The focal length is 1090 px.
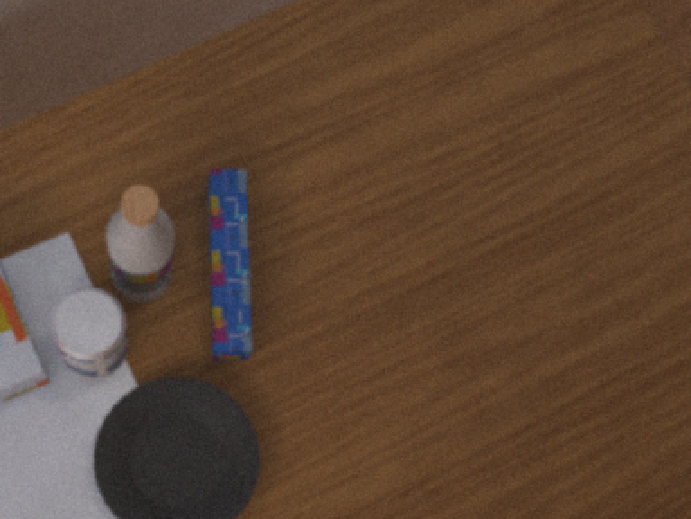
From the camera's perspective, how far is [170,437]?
3.444ft

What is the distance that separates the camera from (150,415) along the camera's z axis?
3.441 feet

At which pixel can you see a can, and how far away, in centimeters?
[90,332], 94.5 centimeters

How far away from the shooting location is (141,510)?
40.14 inches

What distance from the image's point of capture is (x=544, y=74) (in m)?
1.226

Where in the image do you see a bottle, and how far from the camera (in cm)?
(141, 245), 92.6 cm

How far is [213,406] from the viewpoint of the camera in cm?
105.6

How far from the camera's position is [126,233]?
3.000ft

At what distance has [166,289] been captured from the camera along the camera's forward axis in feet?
3.582
